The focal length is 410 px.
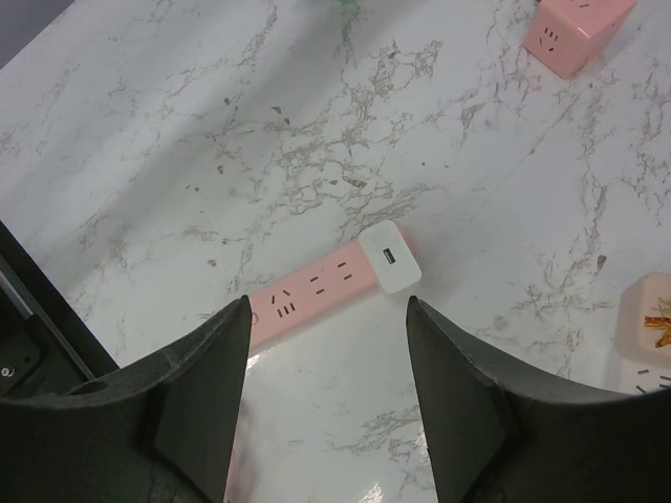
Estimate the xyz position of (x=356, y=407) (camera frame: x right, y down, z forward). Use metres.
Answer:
(0.021, 0.139, 0.366)

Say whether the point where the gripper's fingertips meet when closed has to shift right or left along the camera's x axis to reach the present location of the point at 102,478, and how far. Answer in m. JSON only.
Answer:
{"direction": "left", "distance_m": 0.031}

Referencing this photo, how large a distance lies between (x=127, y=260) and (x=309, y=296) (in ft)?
0.701

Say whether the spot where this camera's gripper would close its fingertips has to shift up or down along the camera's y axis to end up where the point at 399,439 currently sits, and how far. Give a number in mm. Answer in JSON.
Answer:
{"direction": "down", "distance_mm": 142}

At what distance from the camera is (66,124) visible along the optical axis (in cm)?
49.6

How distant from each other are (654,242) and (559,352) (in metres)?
0.133

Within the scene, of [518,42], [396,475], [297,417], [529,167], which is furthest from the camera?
[518,42]

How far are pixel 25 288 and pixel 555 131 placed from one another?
585mm

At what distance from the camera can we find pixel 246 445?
372 mm

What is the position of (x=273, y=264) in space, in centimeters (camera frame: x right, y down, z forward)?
(-6.0, 1.2, 41.1)

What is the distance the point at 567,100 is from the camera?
408mm

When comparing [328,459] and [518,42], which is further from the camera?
[518,42]

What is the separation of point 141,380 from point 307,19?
500 mm

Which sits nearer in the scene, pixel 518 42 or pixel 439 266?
pixel 439 266

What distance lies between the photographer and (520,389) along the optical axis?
0.071 m

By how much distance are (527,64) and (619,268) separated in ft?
0.740

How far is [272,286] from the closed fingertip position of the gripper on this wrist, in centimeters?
23.5

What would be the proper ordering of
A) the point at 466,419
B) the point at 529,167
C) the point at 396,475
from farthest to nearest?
the point at 529,167, the point at 396,475, the point at 466,419

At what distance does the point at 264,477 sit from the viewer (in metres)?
0.363

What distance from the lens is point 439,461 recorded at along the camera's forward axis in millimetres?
106

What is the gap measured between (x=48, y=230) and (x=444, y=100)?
462 millimetres

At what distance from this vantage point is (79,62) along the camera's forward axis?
518 mm

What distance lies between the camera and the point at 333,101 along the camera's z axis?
0.447 meters

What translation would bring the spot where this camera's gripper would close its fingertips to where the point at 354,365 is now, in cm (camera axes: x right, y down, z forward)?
(2.1, 8.3, 22.6)

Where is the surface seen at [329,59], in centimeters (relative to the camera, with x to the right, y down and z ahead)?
(-0.4, -21.9, 46.2)

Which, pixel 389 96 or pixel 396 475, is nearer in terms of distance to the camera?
pixel 396 475

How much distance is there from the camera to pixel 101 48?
518 millimetres
